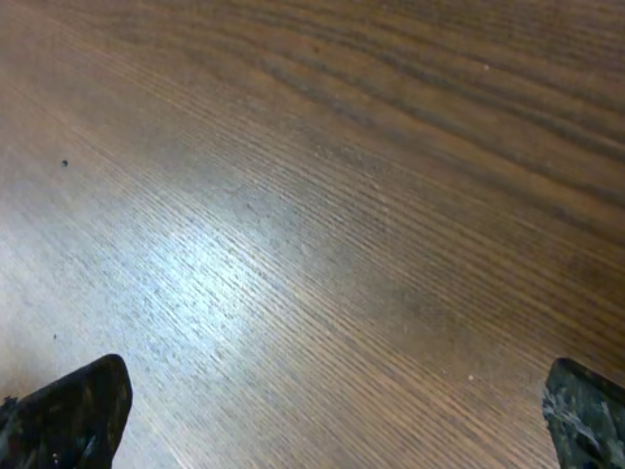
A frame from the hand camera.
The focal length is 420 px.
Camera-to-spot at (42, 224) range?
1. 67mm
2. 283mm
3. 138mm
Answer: 2
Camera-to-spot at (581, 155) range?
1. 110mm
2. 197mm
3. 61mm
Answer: 1
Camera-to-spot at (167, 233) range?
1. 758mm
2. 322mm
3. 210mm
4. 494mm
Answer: 3
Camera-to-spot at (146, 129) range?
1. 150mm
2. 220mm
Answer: 2
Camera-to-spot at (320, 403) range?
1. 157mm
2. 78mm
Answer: 1
